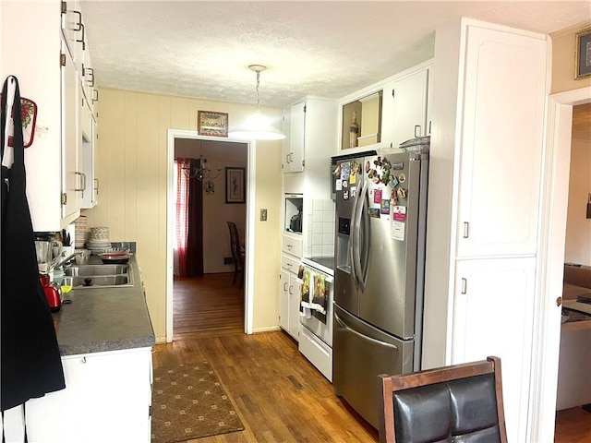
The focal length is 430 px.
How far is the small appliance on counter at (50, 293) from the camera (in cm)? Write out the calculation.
Endpoints: (45, 273), (58, 312)
True size ≈ 18.1 cm
Apparent size = √((58 - 45)² + (312 - 273)²) = 41 px
Distance from the camera = focal length × true size / apparent size = 430 × 18.1 / 41 = 189.8 cm
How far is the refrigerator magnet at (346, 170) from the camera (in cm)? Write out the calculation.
Endpoints: (346, 162), (345, 180)
True size ≈ 12.4 cm
Apparent size = √((346 - 345)² + (180 - 162)²) = 18 px
Distance from the camera = focal length × true size / apparent size = 430 × 12.4 / 18 = 296.2 cm
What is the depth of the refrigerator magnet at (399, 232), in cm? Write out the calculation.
Endpoints: (398, 221), (398, 240)
True size ≈ 10.7 cm
Apparent size = 240 - 221 = 19 px
Distance from the camera = focal length × true size / apparent size = 430 × 10.7 / 19 = 242.2 cm
